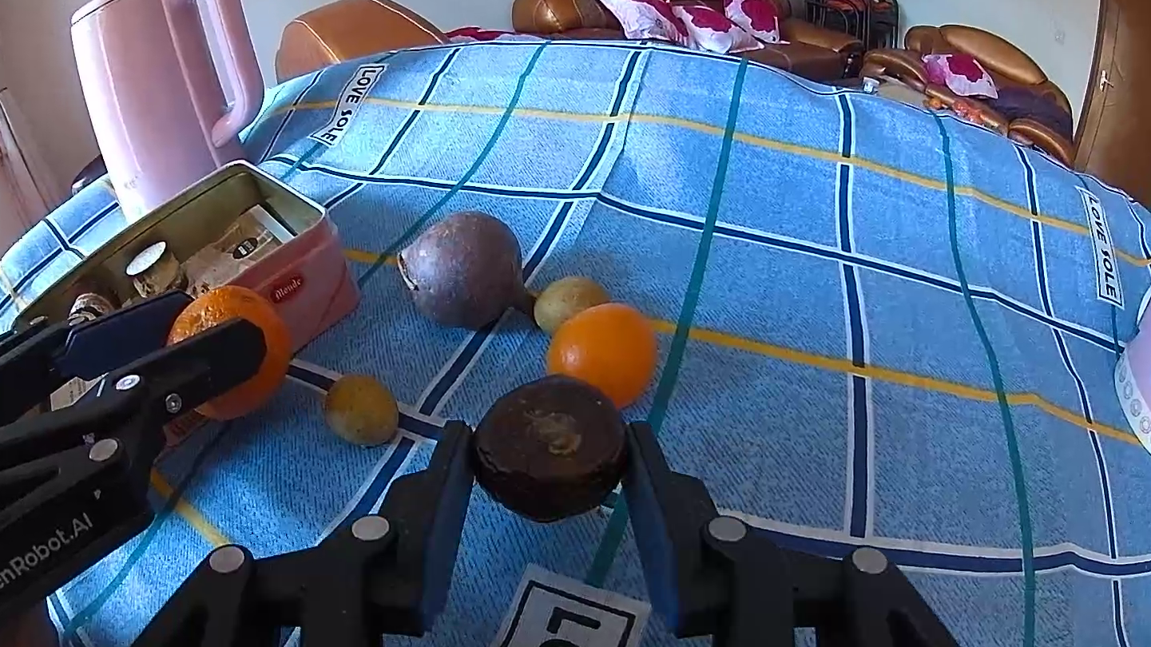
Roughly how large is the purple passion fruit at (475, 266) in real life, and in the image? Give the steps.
Real size ≈ 4.6 cm
Edges: (413, 299), (519, 243)
Apparent size = √((519 - 413)² + (299 - 243)²) = 120 px
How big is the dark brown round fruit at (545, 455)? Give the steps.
Real size ≈ 3.4 cm
Edges: (503, 505), (600, 392)
Apparent size = √((600 - 503)² + (505 - 392)²) = 149 px
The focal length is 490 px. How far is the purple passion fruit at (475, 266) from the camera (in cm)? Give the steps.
Depth = focal length × real size / apparent size = 490 × 4.6 / 120 = 18.8 cm
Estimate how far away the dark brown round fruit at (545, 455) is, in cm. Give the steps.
Depth = focal length × real size / apparent size = 490 × 3.4 / 149 = 11.2 cm
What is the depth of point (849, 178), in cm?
24.9
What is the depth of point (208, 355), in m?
0.108
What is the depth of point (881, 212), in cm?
23.6
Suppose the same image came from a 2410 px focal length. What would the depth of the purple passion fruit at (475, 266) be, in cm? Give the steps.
Depth = focal length × real size / apparent size = 2410 × 4.6 / 120 = 92.4 cm
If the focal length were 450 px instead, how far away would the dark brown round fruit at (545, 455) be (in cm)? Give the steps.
Depth = focal length × real size / apparent size = 450 × 3.4 / 149 = 10.3 cm
